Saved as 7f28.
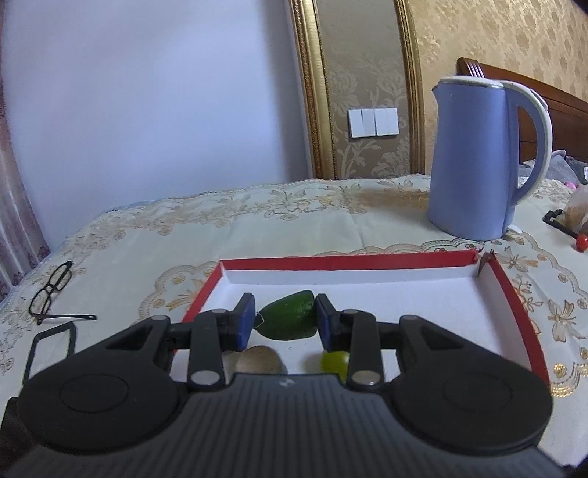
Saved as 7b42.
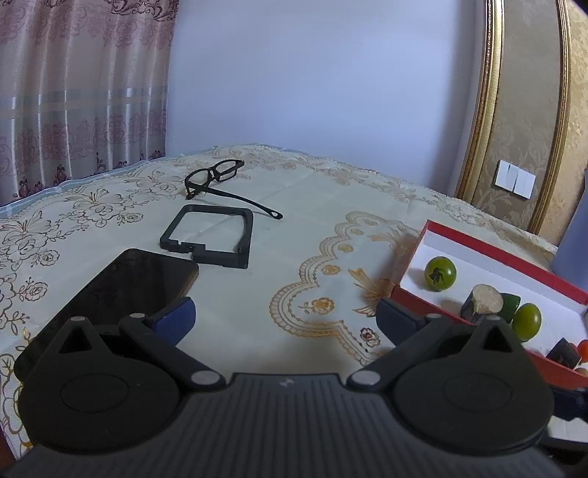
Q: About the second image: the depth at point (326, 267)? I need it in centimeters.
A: Roughly 26.3 cm
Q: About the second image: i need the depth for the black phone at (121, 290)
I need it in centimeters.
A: Roughly 17.8 cm
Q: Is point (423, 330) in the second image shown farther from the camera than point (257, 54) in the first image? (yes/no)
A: No
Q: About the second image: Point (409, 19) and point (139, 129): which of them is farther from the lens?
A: Point (139, 129)
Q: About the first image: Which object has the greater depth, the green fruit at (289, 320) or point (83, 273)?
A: Point (83, 273)
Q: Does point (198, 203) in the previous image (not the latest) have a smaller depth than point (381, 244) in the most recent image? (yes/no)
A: No
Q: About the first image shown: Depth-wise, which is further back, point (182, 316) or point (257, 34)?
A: Point (257, 34)
